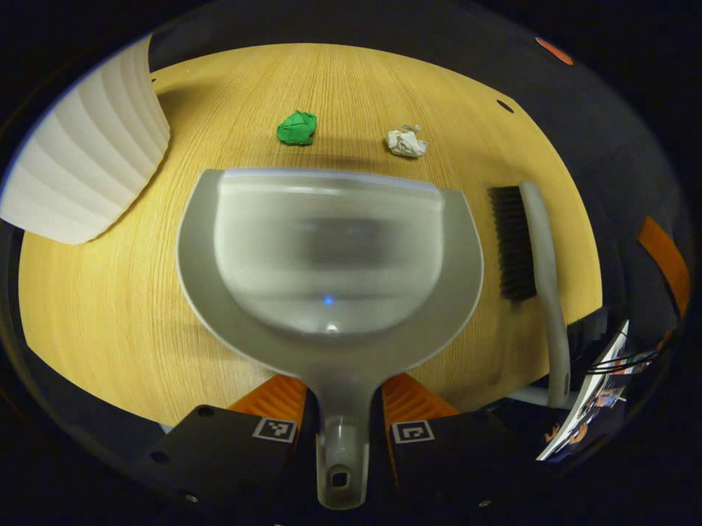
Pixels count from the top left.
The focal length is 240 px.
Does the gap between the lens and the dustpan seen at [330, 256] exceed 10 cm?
yes
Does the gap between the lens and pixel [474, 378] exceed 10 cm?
yes
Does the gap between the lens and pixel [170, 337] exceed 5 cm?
yes
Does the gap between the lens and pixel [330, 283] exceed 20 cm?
no
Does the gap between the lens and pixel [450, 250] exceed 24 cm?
no
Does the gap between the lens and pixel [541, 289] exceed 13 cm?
yes
